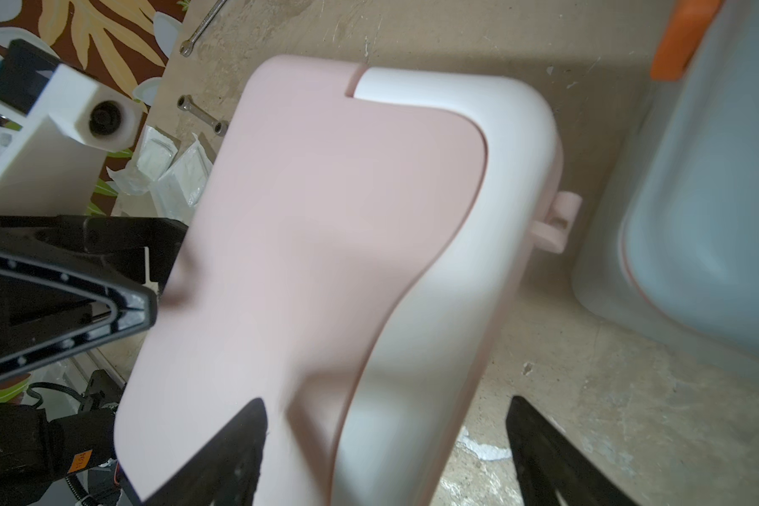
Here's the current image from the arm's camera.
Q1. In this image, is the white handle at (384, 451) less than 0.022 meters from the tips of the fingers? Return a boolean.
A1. True

